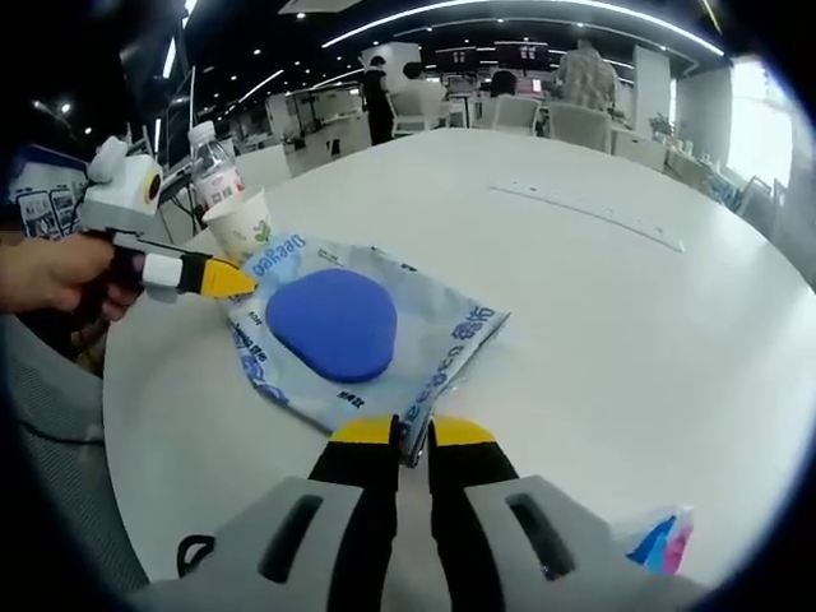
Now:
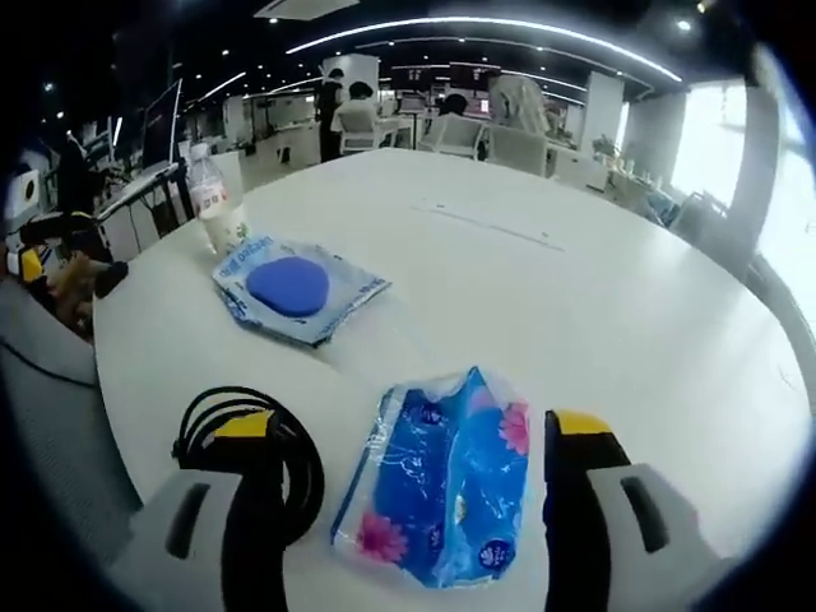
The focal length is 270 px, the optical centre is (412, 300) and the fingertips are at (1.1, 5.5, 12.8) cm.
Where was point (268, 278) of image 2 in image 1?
[299, 307]
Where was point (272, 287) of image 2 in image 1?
[305, 324]
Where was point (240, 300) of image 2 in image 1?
[255, 344]
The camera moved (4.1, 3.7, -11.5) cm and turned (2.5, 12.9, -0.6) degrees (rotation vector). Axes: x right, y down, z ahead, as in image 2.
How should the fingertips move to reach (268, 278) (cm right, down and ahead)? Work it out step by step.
In image 1: (299, 307)
Lens distortion: too large to triangulate
Depth by eye ≈ 27.5 cm
Right of the camera ≈ -16.4 cm
Down from the camera ≈ -2.5 cm
From the fingertips = (right, down, depth) − fingertips = (-16.4, -2.5, 27.5) − (1.1, 5.5, 12.8) = (-17.5, -8.0, 14.7) cm
Between the fingers? no
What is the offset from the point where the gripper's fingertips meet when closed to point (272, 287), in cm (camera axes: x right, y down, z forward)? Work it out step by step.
In image 1: (305, 324)
Lens distortion: too large to triangulate
Depth by eye ≈ 26.4 cm
Right of the camera ≈ -15.2 cm
Down from the camera ≈ -1.4 cm
From the fingertips = (right, down, depth) − fingertips = (-15.2, -1.4, 26.4) − (1.1, 5.5, 12.8) = (-16.3, -6.9, 13.6) cm
Between the fingers? no
